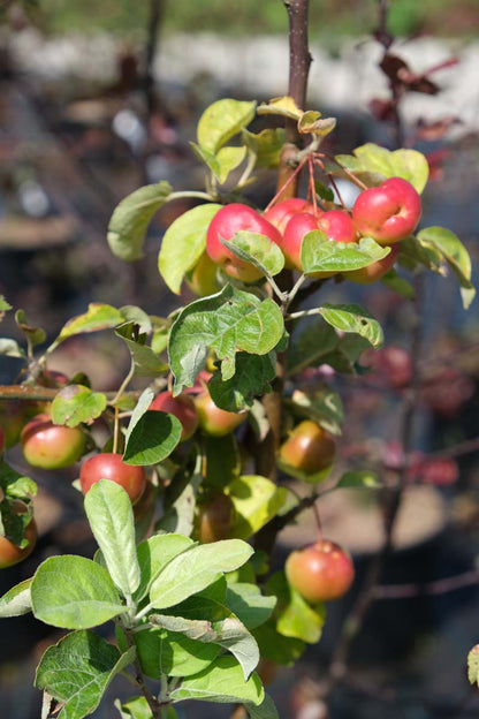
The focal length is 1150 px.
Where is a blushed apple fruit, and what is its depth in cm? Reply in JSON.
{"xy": [228, 231], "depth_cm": 51.1}
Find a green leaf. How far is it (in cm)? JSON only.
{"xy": [222, 332], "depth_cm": 47.7}
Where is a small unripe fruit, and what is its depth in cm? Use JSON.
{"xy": [320, 572], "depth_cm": 60.2}
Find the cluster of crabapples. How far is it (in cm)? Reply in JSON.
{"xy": [337, 226], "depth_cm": 51.2}
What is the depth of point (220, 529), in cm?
54.0
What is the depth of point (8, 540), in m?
0.515
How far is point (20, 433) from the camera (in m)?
0.567
